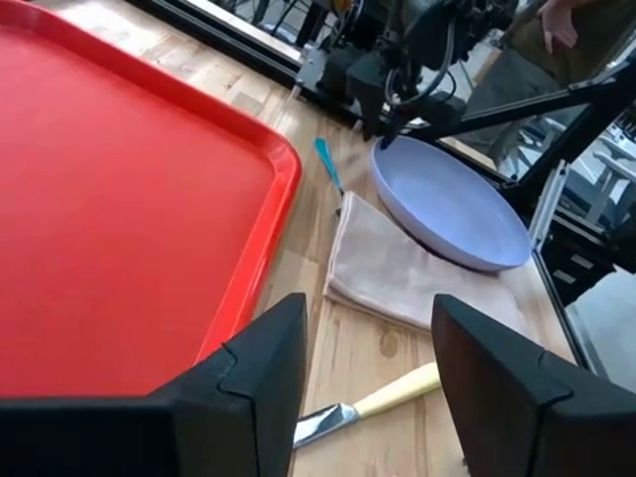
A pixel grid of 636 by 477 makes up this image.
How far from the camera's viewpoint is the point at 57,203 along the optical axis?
0.318 metres

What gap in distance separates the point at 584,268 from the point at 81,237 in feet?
2.695

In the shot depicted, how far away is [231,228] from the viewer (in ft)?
1.246

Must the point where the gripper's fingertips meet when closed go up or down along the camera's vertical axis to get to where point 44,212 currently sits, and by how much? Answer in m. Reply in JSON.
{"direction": "up", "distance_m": 0.038}

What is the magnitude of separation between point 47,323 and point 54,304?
0.047 feet

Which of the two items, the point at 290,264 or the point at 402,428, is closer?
the point at 402,428

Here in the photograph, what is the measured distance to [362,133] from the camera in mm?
668

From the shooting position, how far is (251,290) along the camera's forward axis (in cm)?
31.4

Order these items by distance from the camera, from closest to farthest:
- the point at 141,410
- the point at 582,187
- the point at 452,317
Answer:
the point at 141,410 < the point at 452,317 < the point at 582,187

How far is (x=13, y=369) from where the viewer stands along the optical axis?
22.8cm

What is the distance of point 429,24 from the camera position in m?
0.417

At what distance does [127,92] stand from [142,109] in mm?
31

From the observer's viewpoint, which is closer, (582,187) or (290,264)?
(290,264)

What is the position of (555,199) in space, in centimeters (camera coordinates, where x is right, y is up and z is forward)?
(38.4, 6.3, 67.3)

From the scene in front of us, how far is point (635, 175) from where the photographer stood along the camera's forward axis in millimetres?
2156

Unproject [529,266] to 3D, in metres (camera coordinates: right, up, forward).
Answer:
(0.303, -0.041, 0.601)

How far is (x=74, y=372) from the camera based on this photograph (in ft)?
0.785

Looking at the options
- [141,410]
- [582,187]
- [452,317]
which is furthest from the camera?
[582,187]

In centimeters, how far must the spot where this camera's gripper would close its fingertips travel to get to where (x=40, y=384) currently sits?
20.7

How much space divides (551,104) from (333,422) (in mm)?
580

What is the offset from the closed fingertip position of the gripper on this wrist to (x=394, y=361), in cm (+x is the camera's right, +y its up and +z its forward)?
(4.9, -8.2, 24.5)

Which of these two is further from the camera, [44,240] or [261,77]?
[261,77]

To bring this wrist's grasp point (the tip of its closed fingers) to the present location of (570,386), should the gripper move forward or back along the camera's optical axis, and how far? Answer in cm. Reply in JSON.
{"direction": "back", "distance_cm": 4.9}

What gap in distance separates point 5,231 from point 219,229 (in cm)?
14.7

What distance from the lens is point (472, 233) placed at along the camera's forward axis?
22.74 inches

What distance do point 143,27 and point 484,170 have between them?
582 millimetres

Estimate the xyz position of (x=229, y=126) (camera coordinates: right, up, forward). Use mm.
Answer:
(-98, 126, 487)
